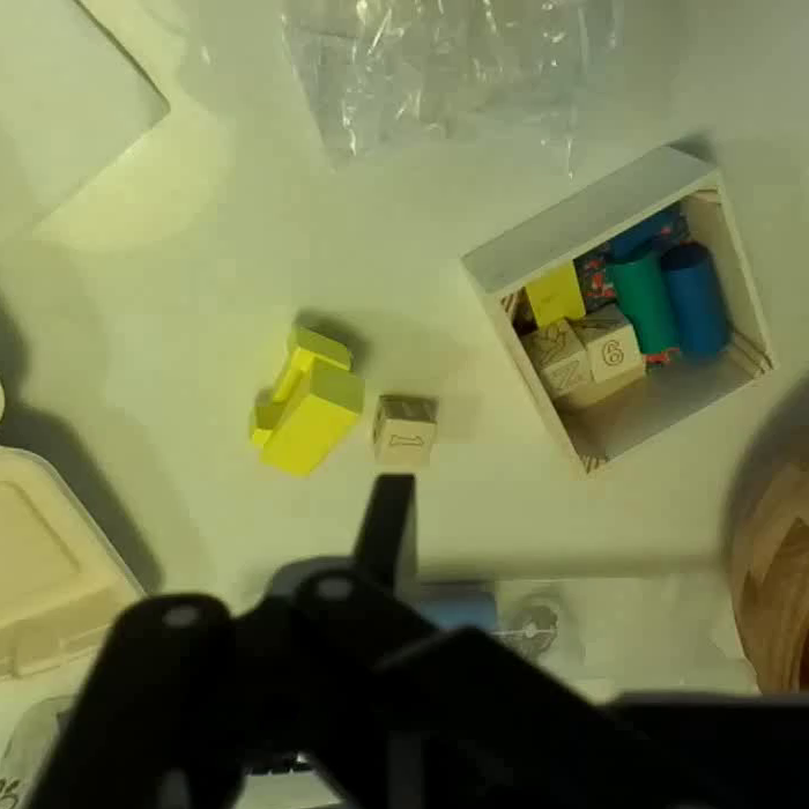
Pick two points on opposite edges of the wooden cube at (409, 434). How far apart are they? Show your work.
Real span ≈ 3.6 cm
Edges: (373, 432), (436, 436)
Span in the image = √((436 − 373)² + (436 − 432)²) = 63 px
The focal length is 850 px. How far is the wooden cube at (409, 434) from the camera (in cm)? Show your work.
Depth = focal length × real span ÷ span in the image = 850 × 3.6 ÷ 63 = 48.6 cm
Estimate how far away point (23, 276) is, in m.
0.414
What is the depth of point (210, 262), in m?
0.434
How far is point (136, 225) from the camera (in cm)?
41.6
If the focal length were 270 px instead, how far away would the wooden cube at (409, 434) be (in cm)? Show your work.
Depth = focal length × real span ÷ span in the image = 270 × 3.6 ÷ 63 = 15.4 cm
